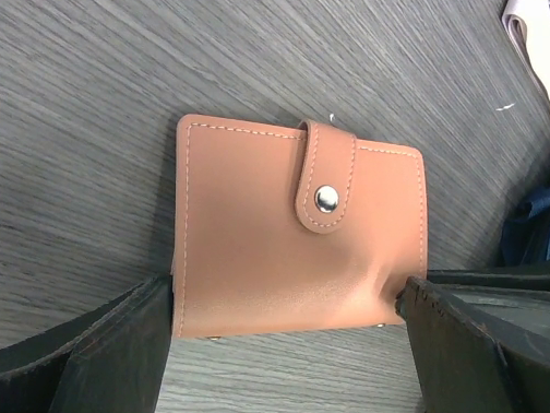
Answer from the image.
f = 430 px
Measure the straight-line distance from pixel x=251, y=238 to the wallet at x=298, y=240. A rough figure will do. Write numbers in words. two centimetres
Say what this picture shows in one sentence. The picture shows a robot gripper's dark fingers around a pinkish-tan wallet fastened with a snap strap.
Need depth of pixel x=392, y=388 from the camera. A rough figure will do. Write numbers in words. twenty-six centimetres
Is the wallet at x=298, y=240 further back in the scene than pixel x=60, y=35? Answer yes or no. yes
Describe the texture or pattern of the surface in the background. It has fine, streaky grey lines like wood grain.
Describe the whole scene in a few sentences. A pinkish-tan wallet with a snap strap is held between two dark gripper fingers above a grey surface with a wood-like grain. Part of a white item and something dark blue show at the right edge, along with a dark, shiny bar-like object.
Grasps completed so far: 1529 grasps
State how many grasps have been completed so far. 1529 grasps
